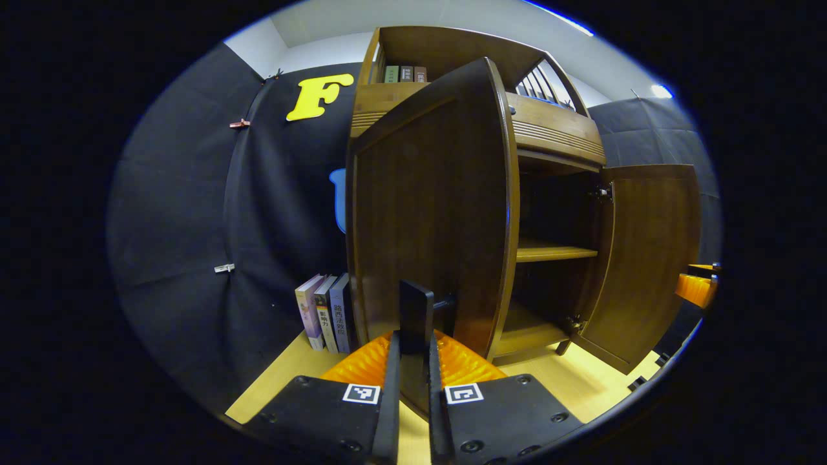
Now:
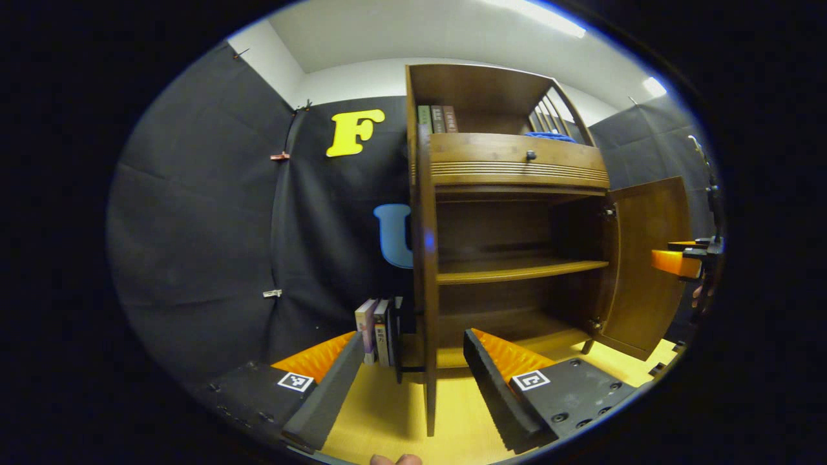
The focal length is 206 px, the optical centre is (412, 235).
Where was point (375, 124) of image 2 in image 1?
[341, 87]
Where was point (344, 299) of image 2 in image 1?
[297, 274]
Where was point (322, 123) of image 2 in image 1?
[287, 89]
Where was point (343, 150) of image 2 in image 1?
[304, 113]
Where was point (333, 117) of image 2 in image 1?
[300, 83]
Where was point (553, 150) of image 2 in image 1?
[538, 110]
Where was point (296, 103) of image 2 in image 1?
[267, 73]
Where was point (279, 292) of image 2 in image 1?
[231, 266]
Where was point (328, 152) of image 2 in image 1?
[288, 116]
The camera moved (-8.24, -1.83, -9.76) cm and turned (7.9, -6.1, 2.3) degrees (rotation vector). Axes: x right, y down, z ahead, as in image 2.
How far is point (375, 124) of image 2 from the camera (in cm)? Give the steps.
Match in image 1: (341, 87)
Lens distortion: too large to triangulate
Depth by eye ≈ 90.5 cm
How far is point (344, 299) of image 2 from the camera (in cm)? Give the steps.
Match in image 1: (297, 274)
Lens distortion: too large to triangulate
Depth by eye ≈ 88.7 cm
